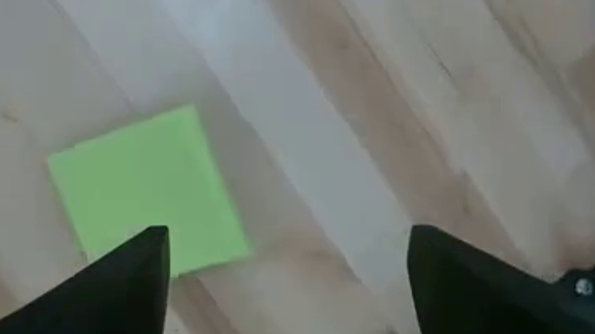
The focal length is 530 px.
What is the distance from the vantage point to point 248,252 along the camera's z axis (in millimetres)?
273

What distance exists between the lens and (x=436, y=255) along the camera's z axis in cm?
9.4

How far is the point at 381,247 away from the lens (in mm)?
298

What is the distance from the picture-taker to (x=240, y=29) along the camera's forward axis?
0.27 m

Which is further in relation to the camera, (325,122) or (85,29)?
(325,122)

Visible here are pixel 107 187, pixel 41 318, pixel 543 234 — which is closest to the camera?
pixel 41 318

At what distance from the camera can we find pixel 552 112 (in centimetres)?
33.2

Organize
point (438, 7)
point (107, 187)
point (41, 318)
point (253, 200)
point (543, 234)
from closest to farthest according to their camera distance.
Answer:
1. point (41, 318)
2. point (107, 187)
3. point (253, 200)
4. point (438, 7)
5. point (543, 234)

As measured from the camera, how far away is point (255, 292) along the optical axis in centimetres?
27.5

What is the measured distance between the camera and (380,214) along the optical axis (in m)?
0.30

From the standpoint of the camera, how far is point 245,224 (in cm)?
27.2

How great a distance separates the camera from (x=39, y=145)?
9.32 inches

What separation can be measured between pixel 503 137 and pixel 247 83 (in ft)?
0.52

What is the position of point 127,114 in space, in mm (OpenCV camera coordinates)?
(-84, -26, 249)

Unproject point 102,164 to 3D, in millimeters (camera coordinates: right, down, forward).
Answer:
(-92, -1, 237)

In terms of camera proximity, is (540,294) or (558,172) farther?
(558,172)

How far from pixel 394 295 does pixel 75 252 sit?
174 millimetres

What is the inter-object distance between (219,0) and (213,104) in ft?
0.17

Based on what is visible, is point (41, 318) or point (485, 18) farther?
point (485, 18)

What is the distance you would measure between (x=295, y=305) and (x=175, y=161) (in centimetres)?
10.5

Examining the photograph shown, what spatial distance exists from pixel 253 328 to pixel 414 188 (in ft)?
0.38

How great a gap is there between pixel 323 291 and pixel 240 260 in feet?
0.16

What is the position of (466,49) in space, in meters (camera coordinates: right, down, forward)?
(0.095, -0.068, 0.311)
